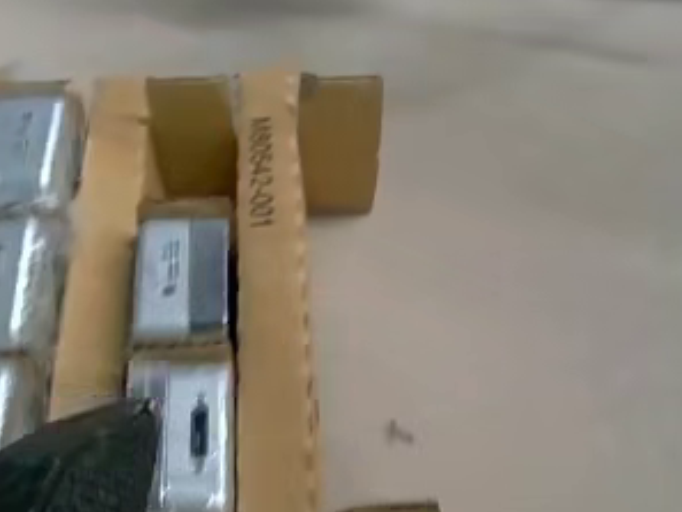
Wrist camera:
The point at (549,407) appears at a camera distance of 25 centimeters.
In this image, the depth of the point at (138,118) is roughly 27 centimeters.
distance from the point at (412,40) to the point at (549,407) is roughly 17 centimeters
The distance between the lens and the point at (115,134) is 27 centimeters.
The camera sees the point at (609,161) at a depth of 32 centimeters.
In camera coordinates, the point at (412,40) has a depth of 36 centimeters.
